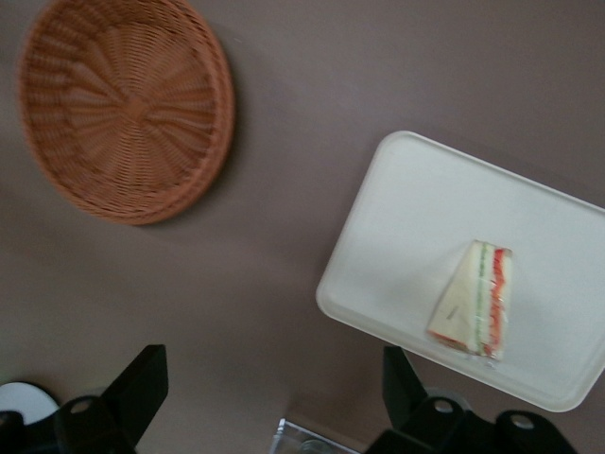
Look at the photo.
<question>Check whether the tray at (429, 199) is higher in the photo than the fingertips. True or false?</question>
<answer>True.</answer>
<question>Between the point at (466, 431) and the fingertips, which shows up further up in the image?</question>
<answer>The fingertips are further up in the image.</answer>
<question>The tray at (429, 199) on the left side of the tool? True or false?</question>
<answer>False</answer>
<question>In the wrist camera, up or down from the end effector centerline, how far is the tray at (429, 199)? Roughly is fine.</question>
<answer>Around 4 cm up, I think.</answer>
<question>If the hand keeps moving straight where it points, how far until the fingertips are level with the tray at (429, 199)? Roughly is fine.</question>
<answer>Roughly 31 cm ahead of the tips.</answer>
